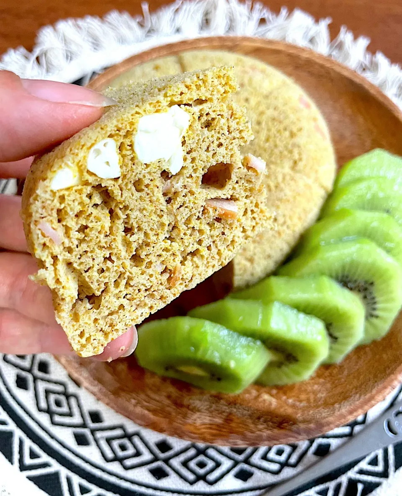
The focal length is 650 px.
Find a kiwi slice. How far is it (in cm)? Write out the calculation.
Position in the image: (276, 335)
Opposite edges: (211, 303), (321, 361)
Size in pixels = sqrt((321 - 211)^2 + (361 - 303)^2) = 124 px
True size: about 4.0 cm
Distance = focal length * true size / size in pixels = 650 * 4.0 / 124 = 21.0 cm
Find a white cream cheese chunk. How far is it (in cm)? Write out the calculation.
Position in the image: (162, 137)
Opposite edges: (154, 160), (173, 105)
Size in pixels = sqrt((173 - 154)^2 + (160 - 105)^2) = 58 px
True size: about 1.4 cm
Distance = focal length * true size / size in pixels = 650 * 1.4 / 58 = 15.7 cm
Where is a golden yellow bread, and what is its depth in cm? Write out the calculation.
Position in the image: (143, 204)
Opposite edges: (57, 319), (234, 77)
Size in pixels = sqrt((234 - 57)^2 + (319 - 77)^2) = 300 px
True size: about 7.5 cm
Distance = focal length * true size / size in pixels = 650 * 7.5 / 300 = 16.2 cm
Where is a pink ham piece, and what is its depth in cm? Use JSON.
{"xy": [223, 207], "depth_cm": 17.5}
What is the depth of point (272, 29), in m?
0.284
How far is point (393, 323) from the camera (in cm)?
23.5
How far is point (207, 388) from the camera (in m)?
0.228
